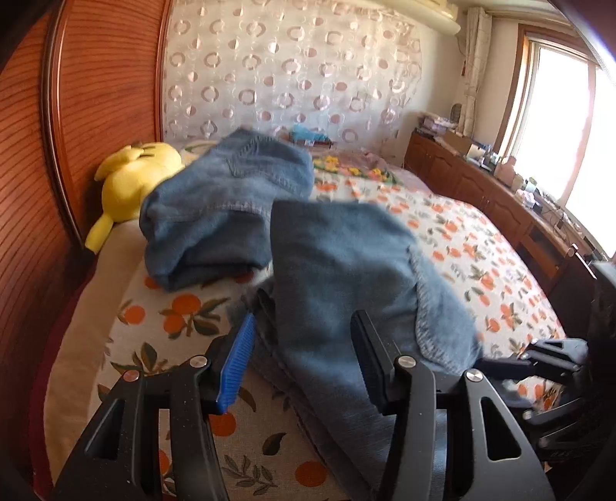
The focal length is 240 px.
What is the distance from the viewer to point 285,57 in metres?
1.363

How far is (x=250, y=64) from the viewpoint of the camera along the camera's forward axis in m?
1.362

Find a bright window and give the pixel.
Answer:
[570, 127]

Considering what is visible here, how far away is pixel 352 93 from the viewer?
64.02 inches

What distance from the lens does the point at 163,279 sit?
0.596ft

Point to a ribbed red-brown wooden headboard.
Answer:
[35, 185]

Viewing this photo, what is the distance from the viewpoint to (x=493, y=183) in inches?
45.29

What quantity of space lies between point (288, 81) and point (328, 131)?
0.570m

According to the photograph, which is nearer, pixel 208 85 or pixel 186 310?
pixel 186 310

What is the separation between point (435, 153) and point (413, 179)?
649mm

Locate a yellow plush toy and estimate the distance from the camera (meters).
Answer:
[135,181], 0.477 meters

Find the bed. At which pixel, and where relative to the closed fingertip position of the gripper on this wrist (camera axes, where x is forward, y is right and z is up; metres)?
(481, 247), offset (0.227, 0.340, 0.059)

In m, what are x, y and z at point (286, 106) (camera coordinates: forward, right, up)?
(1.668, -0.128, 1.258)

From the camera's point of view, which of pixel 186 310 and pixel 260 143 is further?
pixel 260 143

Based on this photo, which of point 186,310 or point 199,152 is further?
point 199,152

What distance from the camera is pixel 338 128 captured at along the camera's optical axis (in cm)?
184.4

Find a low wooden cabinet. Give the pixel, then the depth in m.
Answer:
(501,200), 1.107 m

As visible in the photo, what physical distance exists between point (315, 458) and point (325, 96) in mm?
2143

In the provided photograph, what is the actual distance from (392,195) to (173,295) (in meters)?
0.406

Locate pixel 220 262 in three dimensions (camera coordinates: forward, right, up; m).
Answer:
(0.196, -0.070, -0.002)

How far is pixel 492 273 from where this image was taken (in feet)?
0.994

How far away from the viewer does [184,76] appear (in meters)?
1.309
